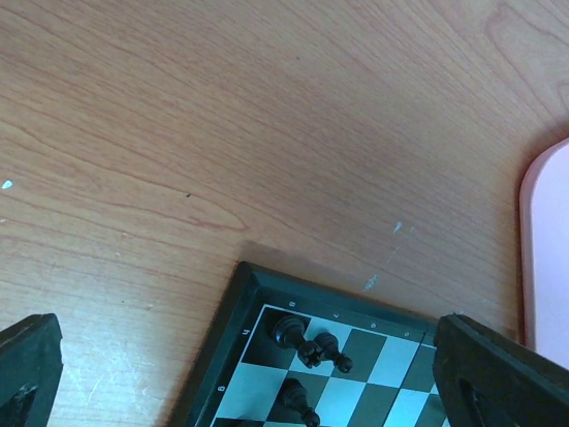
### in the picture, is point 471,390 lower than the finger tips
yes

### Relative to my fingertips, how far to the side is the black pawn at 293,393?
2.5 cm to the right

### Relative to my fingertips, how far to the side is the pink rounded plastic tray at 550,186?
23.2 cm to the right

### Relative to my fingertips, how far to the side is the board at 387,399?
9.2 cm to the right

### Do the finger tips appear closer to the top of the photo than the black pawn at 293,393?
yes

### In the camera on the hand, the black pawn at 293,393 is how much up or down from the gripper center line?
11.9 cm down

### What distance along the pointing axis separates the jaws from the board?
approx. 11.0 cm

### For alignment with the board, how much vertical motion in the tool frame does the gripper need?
16.0 cm down

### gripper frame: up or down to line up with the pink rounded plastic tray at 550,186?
down

